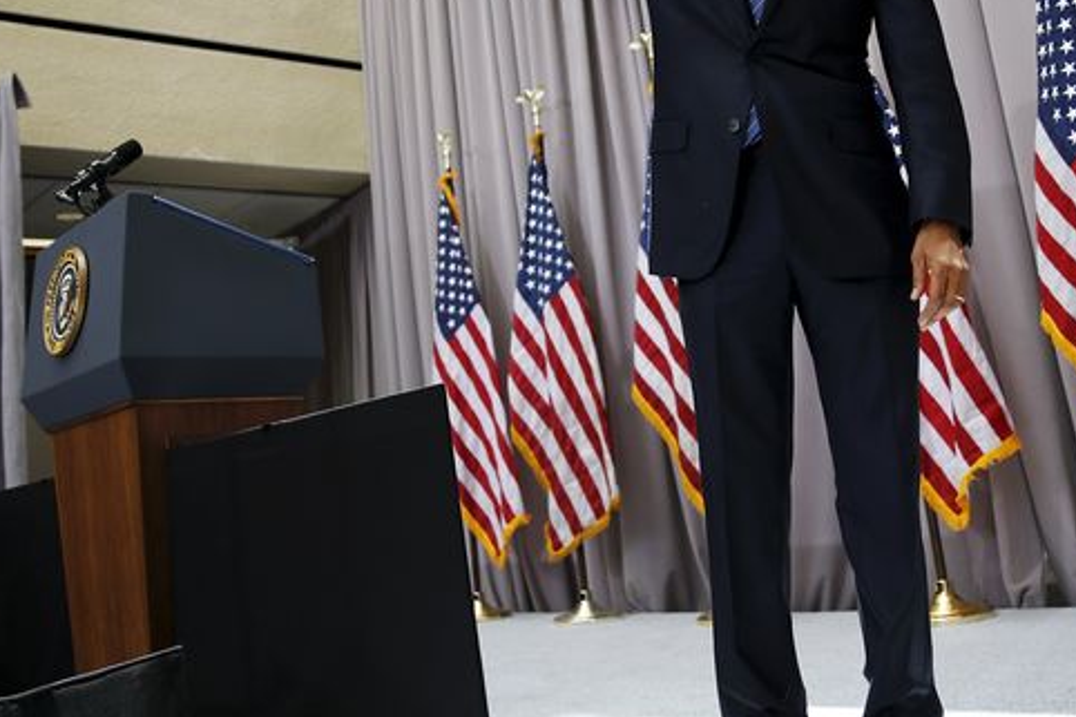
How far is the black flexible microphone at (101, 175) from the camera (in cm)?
164.9
